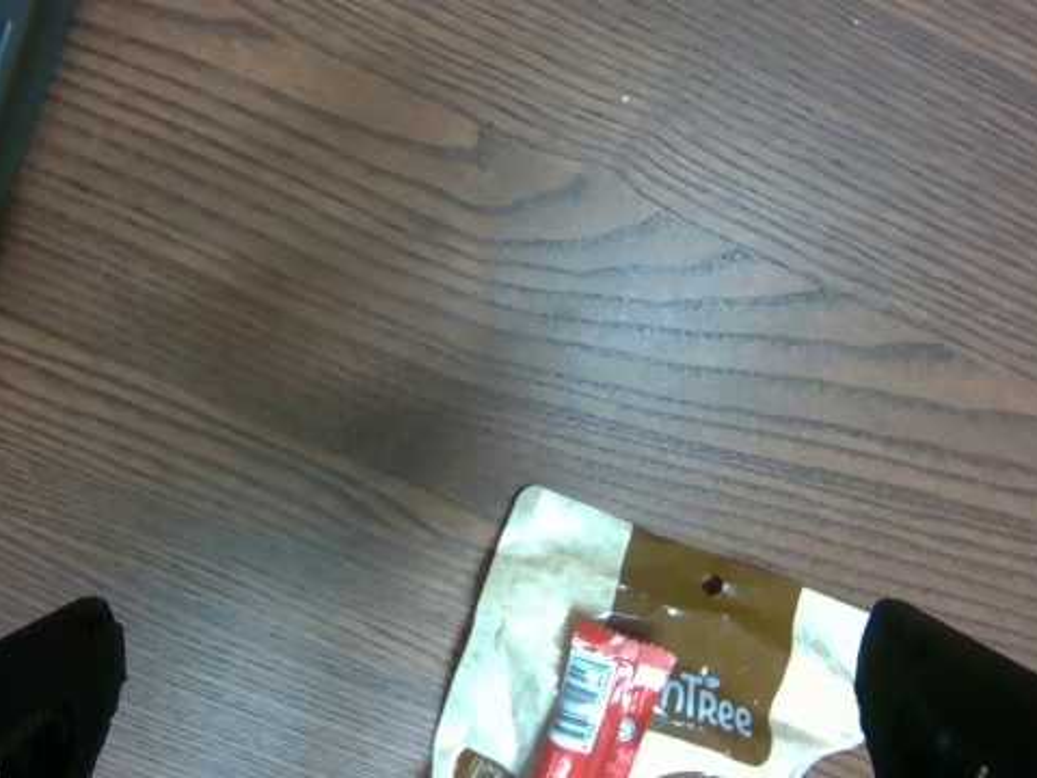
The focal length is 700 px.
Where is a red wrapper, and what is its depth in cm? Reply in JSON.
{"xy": [618, 668], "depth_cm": 23.0}
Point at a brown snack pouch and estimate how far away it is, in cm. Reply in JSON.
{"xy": [763, 638], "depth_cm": 25.6}
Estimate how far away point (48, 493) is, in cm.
24.7
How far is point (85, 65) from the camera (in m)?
0.228
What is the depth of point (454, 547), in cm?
25.6
